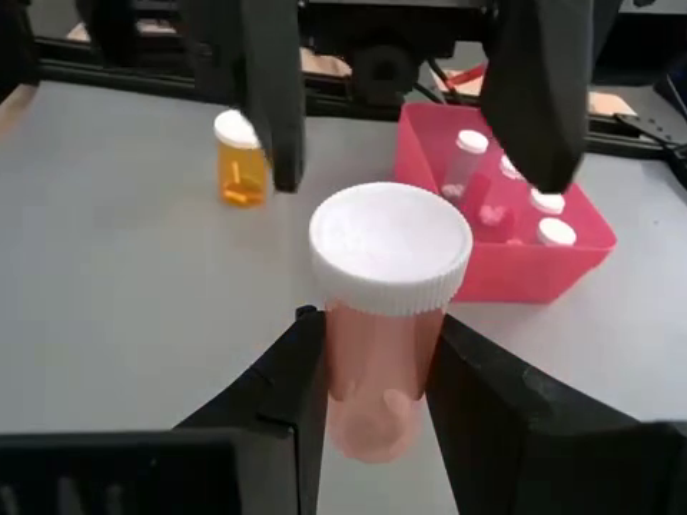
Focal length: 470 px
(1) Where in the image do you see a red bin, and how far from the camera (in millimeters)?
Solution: (507, 215), 380 mm
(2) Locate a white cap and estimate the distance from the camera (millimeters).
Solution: (390, 246), 74 mm
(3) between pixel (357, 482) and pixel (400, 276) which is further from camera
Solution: pixel (357, 482)
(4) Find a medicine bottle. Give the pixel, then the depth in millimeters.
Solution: (385, 309), 73 mm
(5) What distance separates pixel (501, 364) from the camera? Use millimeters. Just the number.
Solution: 77
